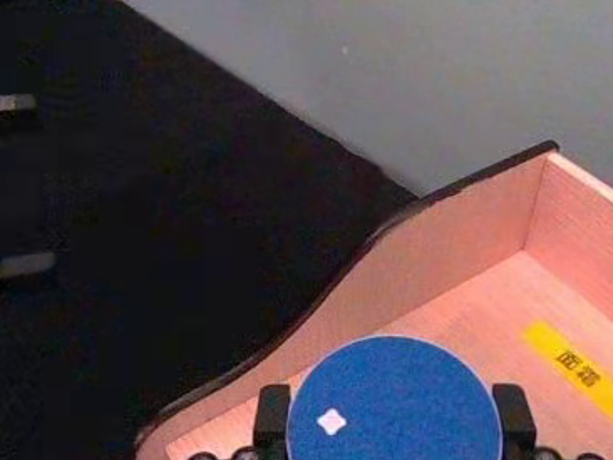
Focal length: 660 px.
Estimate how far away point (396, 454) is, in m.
0.144
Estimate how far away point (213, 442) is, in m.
0.224
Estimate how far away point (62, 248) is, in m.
0.414
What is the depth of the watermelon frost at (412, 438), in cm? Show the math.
True size ~ 4.7 cm
Edge pixels: (287, 438), (499, 438)
Size in pixels = 499 - 287 = 212 px
Depth = focal length * true size / size in pixels = 660 * 4.7 / 212 = 14.6 cm
